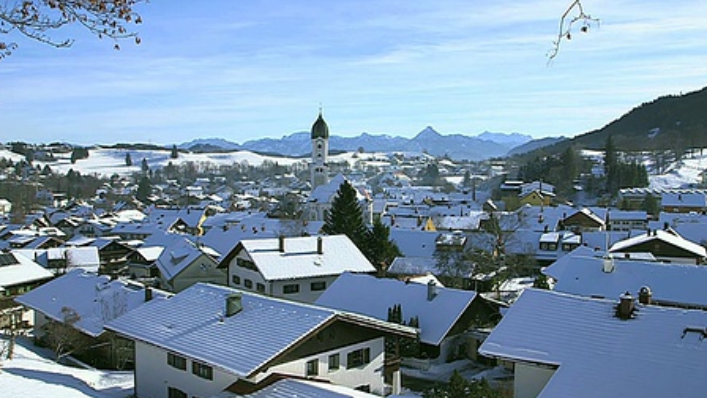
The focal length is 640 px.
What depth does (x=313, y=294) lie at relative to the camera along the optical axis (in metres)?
33.4

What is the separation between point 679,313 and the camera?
48.2 ft

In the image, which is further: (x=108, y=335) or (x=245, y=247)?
(x=245, y=247)

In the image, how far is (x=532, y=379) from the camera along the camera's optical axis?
1525 cm

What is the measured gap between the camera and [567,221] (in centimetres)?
6313

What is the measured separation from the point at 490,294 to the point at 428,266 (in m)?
7.37

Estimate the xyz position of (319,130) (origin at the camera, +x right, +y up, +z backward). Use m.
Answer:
(-3.94, 8.09, -75.74)

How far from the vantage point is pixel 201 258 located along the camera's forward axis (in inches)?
1616

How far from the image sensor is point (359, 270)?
34.0 metres

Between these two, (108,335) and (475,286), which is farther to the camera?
(475,286)

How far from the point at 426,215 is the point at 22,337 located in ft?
173

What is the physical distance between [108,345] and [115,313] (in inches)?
60.6

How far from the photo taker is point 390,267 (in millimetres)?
43227

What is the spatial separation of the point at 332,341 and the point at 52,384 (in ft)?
23.1

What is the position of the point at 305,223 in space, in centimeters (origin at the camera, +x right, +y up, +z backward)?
(-445, -229, -6016)

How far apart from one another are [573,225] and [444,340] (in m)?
43.1

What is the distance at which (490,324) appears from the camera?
26.5 metres

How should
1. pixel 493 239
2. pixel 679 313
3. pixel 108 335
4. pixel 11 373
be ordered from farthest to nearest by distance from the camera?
1. pixel 493 239
2. pixel 108 335
3. pixel 11 373
4. pixel 679 313

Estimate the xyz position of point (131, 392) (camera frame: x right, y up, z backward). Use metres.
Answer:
(-6.86, -6.00, -20.28)

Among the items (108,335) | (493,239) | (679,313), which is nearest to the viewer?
(679,313)

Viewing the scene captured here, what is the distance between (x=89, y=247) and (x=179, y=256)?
14611mm

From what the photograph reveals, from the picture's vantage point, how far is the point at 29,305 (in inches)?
1252

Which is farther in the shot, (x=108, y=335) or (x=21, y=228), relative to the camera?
(x=21, y=228)
